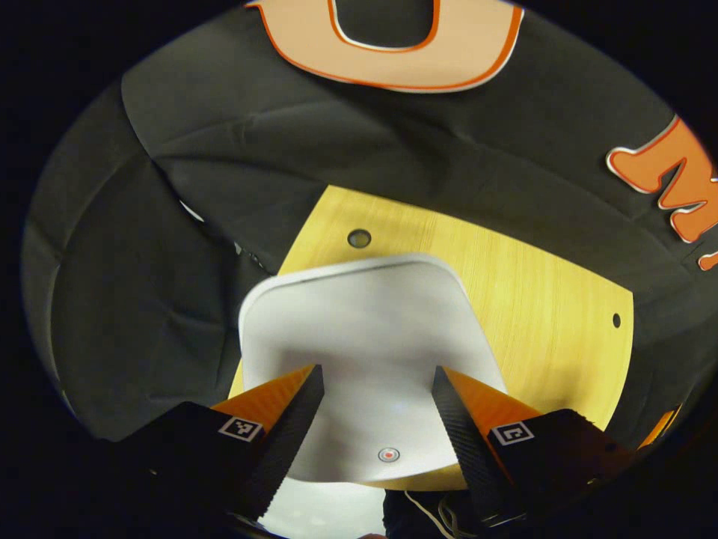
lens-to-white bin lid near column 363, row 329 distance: 19 cm
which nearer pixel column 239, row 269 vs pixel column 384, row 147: Pixel column 384, row 147
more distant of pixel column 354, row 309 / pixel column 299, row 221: Pixel column 299, row 221
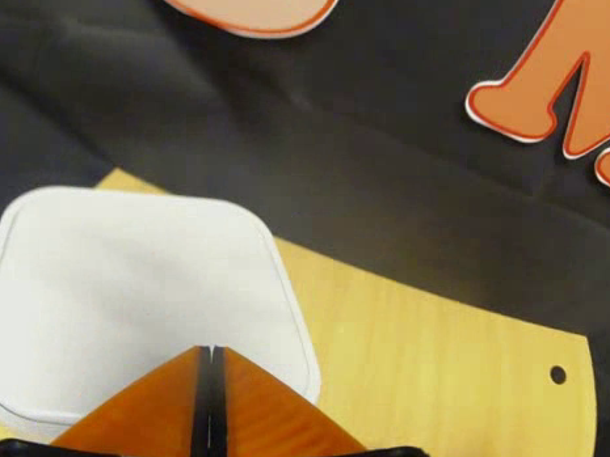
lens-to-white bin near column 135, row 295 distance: 25 cm
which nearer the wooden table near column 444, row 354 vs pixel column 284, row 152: Pixel column 284, row 152
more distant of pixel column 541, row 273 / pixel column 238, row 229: Pixel column 541, row 273
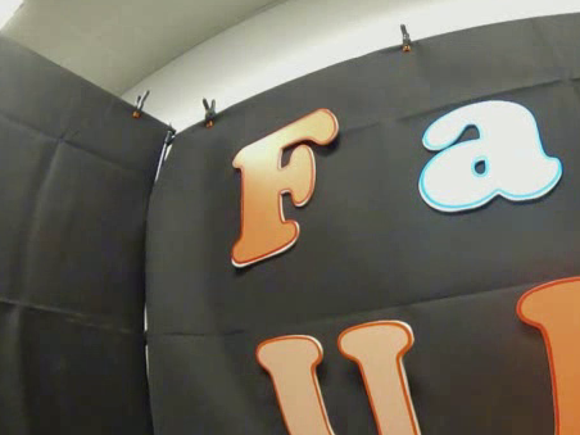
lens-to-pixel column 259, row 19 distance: 162 cm
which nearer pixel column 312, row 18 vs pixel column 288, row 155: Pixel column 288, row 155
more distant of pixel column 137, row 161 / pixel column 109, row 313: Pixel column 137, row 161
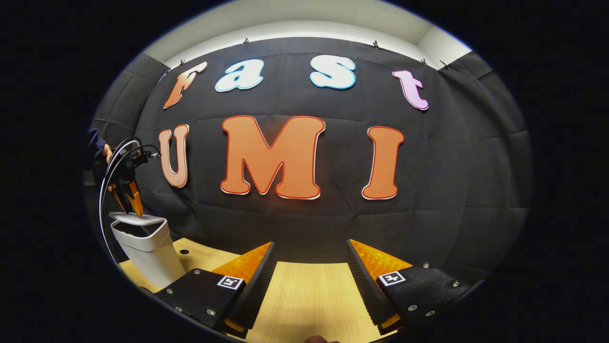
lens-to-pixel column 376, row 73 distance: 45 cm
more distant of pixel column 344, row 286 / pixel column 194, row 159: Pixel column 194, row 159
